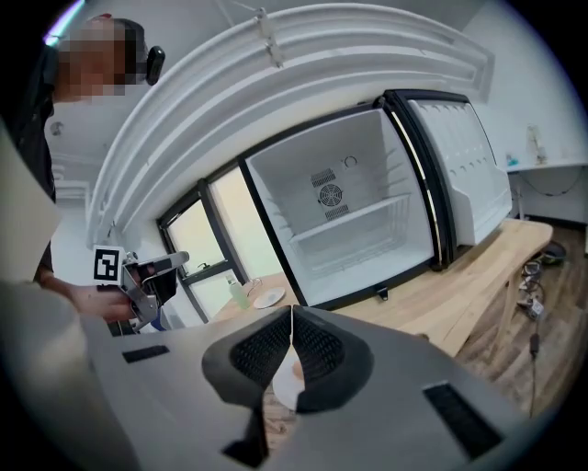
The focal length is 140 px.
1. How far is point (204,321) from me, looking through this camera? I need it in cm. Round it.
146 centimetres, roughly.
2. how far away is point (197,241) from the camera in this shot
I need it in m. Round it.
It's about 1.34 metres away.
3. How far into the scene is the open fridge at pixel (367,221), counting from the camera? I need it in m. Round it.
0.49 metres.
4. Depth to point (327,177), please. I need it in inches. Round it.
Approximately 19 inches.
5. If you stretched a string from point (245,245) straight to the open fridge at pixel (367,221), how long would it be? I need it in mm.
Roughly 1094 millimetres.
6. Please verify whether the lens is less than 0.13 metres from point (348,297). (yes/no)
no
